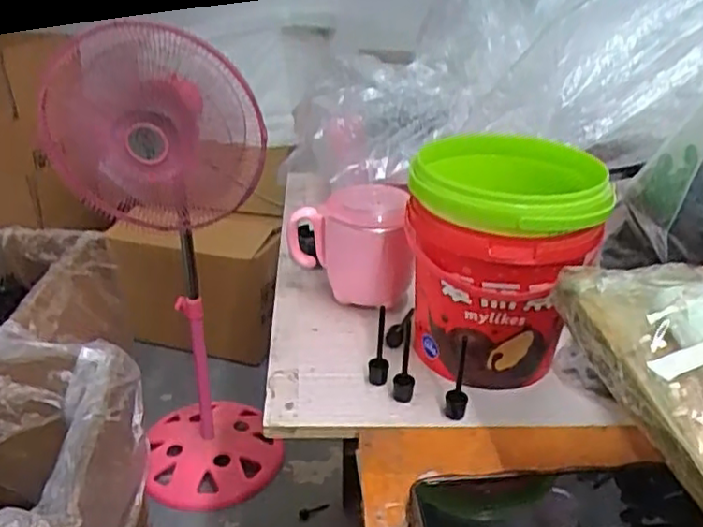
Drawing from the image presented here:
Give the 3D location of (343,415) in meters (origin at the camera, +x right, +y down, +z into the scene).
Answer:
(-0.006, 0.103, 0.455)

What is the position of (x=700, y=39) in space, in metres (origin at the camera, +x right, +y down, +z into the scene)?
(0.275, -0.176, 0.538)

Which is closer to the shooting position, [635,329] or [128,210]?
[635,329]

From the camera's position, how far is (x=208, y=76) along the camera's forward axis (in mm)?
1010

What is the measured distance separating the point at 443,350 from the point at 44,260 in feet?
3.577

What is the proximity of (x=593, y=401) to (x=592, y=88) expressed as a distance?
0.814ft

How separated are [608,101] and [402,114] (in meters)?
0.230

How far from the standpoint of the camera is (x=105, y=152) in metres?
1.031

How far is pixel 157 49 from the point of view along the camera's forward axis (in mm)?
1003

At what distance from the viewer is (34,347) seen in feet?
2.972

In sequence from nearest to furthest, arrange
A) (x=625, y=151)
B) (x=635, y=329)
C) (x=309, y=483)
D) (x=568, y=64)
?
(x=635, y=329), (x=568, y=64), (x=625, y=151), (x=309, y=483)

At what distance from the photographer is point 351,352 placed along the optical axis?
51.7 centimetres

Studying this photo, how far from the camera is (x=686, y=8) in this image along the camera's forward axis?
54.6 centimetres

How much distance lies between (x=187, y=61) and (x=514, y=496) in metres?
0.798

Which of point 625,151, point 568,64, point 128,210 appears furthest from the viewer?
point 128,210

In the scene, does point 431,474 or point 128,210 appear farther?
point 128,210

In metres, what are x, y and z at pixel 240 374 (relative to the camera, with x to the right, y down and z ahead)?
(-0.278, 0.278, 1.662)

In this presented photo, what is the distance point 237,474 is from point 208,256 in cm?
51.3

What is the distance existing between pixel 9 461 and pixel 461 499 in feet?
2.311

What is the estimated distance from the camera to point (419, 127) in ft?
2.083

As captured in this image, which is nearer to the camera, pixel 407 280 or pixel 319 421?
pixel 319 421

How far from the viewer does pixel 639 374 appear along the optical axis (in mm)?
284

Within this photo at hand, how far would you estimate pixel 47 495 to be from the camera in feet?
2.520
